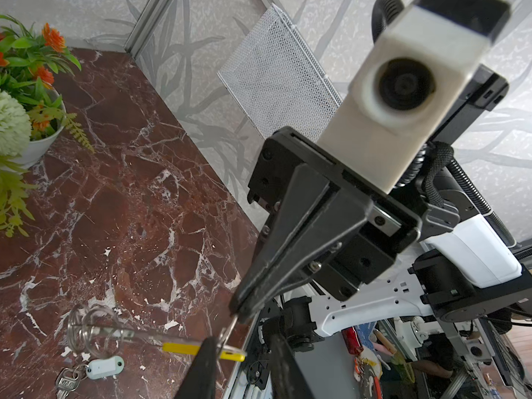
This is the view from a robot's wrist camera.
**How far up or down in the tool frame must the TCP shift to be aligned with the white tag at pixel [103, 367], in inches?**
Go 9.5 in down.

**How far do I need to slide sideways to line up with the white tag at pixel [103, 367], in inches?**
It's 7.3 in to the left.

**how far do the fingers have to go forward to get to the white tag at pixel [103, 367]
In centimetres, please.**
Looks like 15.0 cm.

